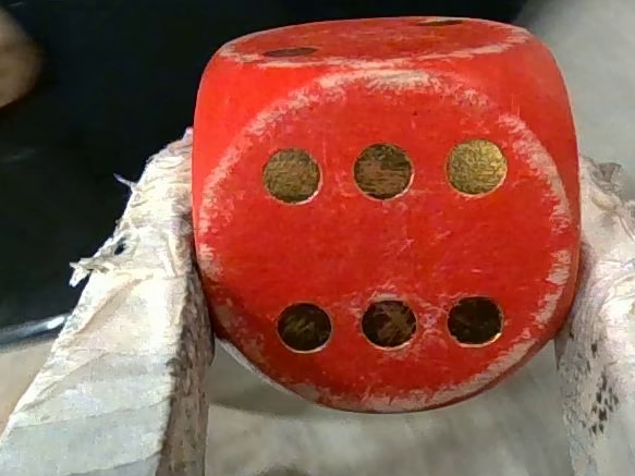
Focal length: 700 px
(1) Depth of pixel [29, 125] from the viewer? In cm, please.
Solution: I'd say 42.2 cm.
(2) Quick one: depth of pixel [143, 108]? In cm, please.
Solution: Roughly 41.2 cm.
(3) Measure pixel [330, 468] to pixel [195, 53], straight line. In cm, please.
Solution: I get 47.4 cm.
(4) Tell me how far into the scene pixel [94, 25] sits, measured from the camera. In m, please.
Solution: That's 0.449 m.
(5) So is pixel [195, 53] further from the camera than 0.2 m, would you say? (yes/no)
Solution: Yes
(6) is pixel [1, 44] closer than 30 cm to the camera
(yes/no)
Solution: No
